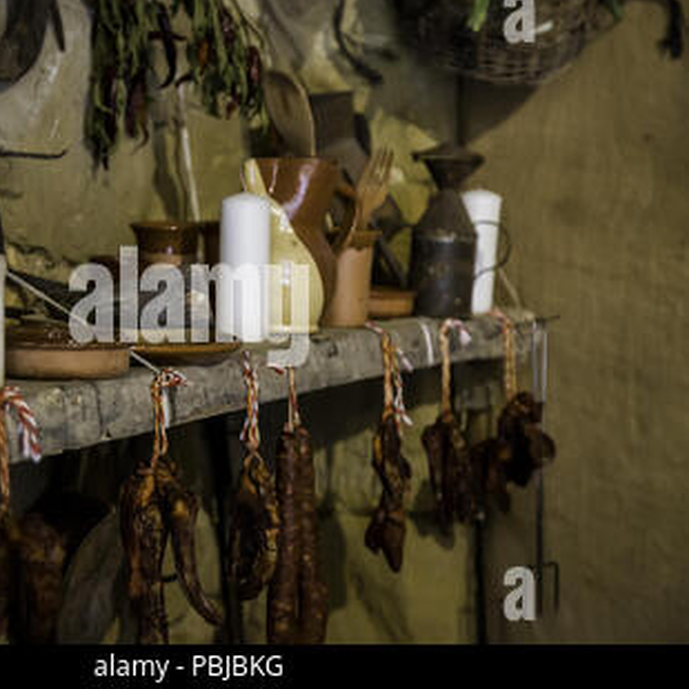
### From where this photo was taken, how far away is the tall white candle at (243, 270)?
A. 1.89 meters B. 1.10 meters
A

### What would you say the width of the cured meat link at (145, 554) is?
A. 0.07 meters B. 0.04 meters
B

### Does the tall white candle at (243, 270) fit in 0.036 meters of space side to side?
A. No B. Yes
A

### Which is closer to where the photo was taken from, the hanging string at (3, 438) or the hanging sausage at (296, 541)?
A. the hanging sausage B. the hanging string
B

